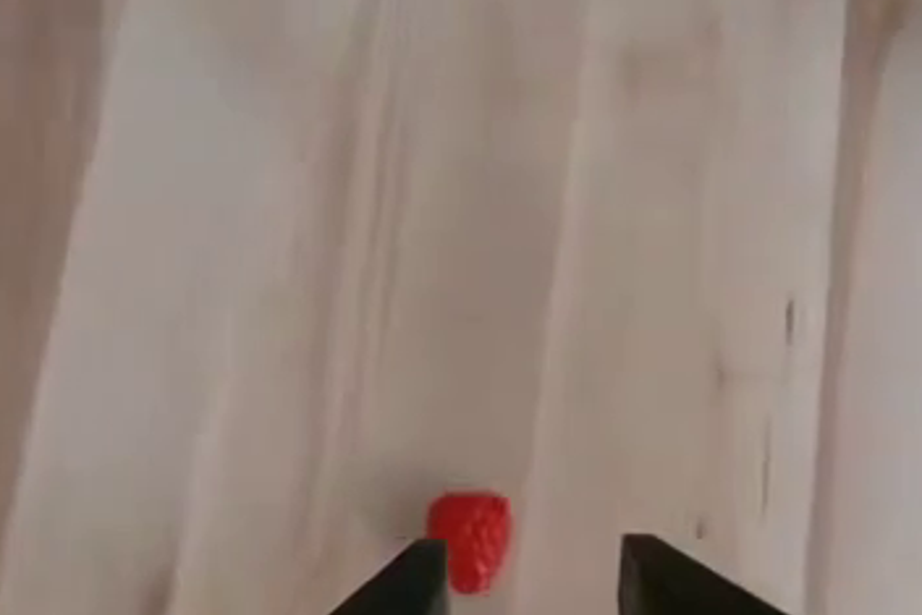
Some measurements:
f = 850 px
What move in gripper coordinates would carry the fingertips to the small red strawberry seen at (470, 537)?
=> 1.0 centimetres left, then 4.9 centimetres down, then 10.1 centimetres forward.
